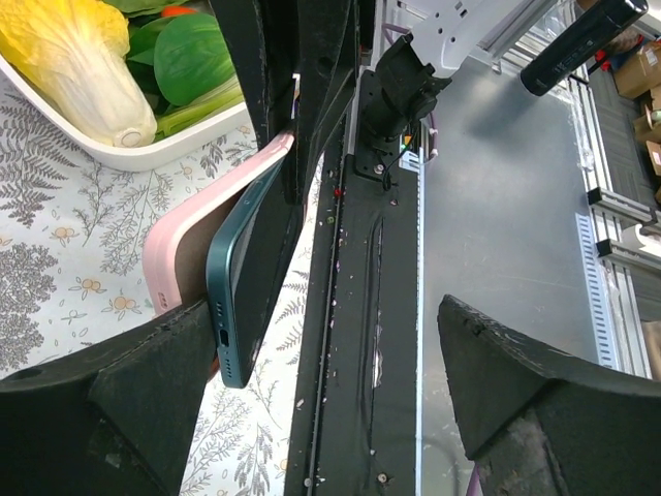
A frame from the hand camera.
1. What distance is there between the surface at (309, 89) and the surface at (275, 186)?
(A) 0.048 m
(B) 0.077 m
A
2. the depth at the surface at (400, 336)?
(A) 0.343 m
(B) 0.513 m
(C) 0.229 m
B
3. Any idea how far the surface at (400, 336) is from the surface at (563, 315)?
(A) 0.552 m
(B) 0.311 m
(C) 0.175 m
B
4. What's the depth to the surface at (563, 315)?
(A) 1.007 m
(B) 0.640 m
B
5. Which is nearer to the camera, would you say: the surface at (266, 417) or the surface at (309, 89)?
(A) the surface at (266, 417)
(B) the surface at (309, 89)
B
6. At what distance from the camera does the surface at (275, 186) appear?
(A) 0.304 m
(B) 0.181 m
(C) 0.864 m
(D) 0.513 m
B
